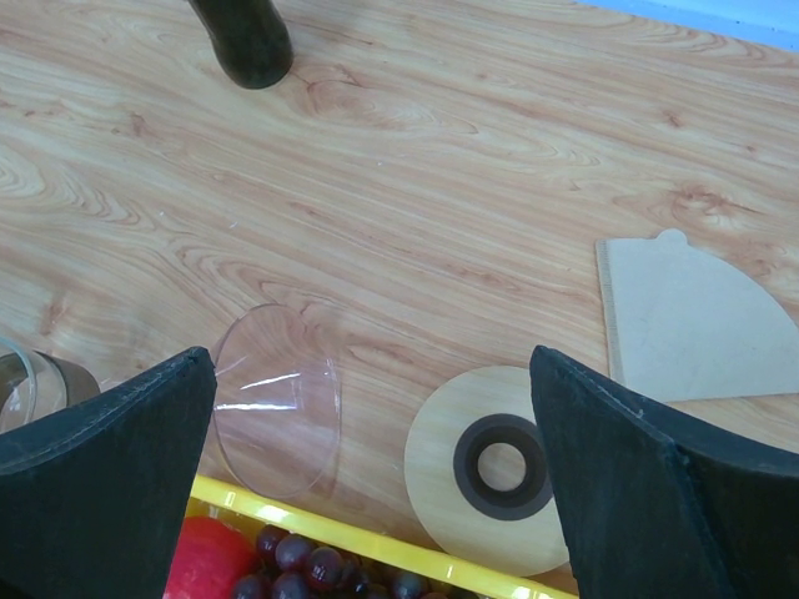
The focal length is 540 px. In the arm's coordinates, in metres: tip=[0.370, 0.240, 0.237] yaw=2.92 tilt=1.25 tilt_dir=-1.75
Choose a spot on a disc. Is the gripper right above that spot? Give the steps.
Disc: pixel (493, 524)
Spot straight below the gripper: (406, 438)
Offset right in the image ~ 0.049 m
Offset up in the image ~ -0.049 m
Image right, in the arm's axes = (cos(yaw), sin(yaw)) = (cos(2.92), sin(2.92)) = (-0.976, 0.220)
Image up, in the arm's axes = (-sin(yaw), cos(yaw)) = (-0.220, -0.976)
Move = offset right * image right + offset up * image up = 0.049 * (-0.976, 0.220) + (-0.049) * (-0.220, -0.976) = (-0.037, 0.059) m
Goal = tip + move = (0.370, 0.240) + (-0.037, 0.059) = (0.333, 0.299) m
Length of the move = sqrt((-0.037)**2 + 0.059**2) = 0.070 m
Lined up (within 0.02 m)? 0.070 >= 0.02, so no
